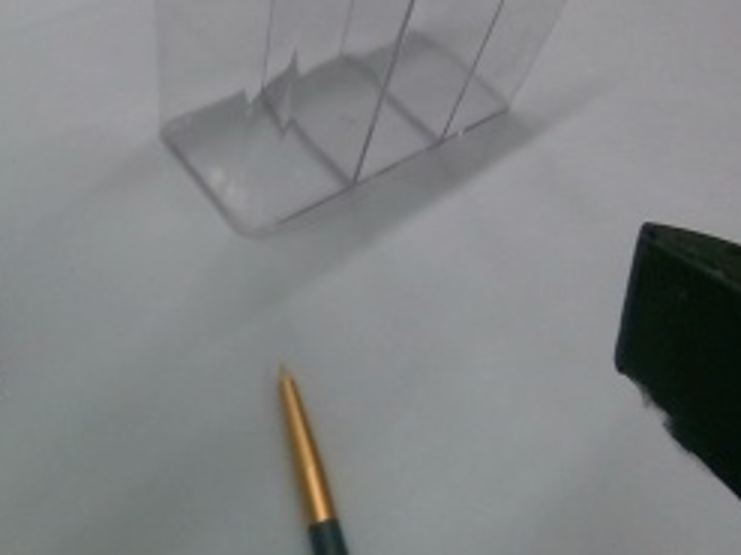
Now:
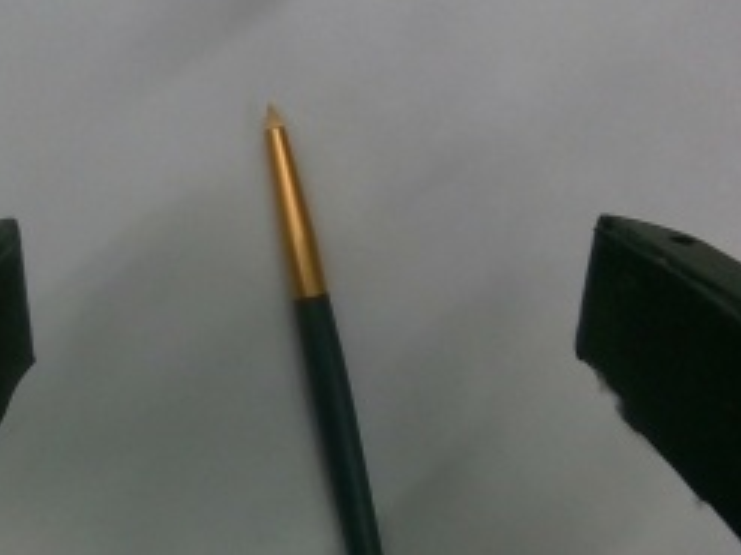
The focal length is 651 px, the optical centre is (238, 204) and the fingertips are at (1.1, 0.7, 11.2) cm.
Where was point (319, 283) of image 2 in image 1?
[329, 510]
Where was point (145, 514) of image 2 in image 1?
out of view
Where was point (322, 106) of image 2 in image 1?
[325, 369]
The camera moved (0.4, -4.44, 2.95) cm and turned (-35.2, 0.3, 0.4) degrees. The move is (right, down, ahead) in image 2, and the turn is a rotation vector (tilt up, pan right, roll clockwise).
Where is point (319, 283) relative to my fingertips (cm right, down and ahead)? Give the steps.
Same point in image 1: (329, 510)
Lens distortion: small
Without the rotation = (329, 510) rotated by (35.2, -0.3, -0.4) degrees = (319, 88)
Disparity in y = 88 - 283 = -195 px
Pixels from centre = 88 - 204 = -116 px
Depth = (focal length * move down - pixels from centre * move ahead) / disparity = (651 * (-4.44) - (-116) * 2.95) / (-195) = (-2890.44 - (-342.2)) / (-195) = -2548.24 / (-195) = 13.1 cm
Right of the camera = (x - centre x) * depth / focal length = (319 - 238) * 13.1 / 651 = 1.6 cm
Down from the camera = (y - centre y) * depth / focal length = (283 - 204) * 13.1 / 651 = 1.6 cm
Offset = (right, down, depth) - fingertips = (1.6, 1.6, 13.1) - (1.1, 0.7, 11.2) = (0.5, 0.9, 1.9) cm
Would closing now pinch that exact spot? maybe
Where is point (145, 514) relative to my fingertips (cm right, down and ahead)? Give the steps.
Same point in image 1: out of view, so can't triangulate
Depth by eye ~ 13.0 cm
Right of the camera = (x - centre x) * depth / focal length = (145 - 238) * 13.0 / 651 = -1.9 cm
Down from the camera = (y - centre y) * depth / focal length = (514 - 204) * 13.0 / 651 = 6.2 cm
Offset = (right, down, depth) - fingertips = (-1.9, 6.2, 13.0) - (1.1, 0.7, 11.2) = (-3.0, 5.5, 1.8) cm
Would closing now pinch that exact spot? no
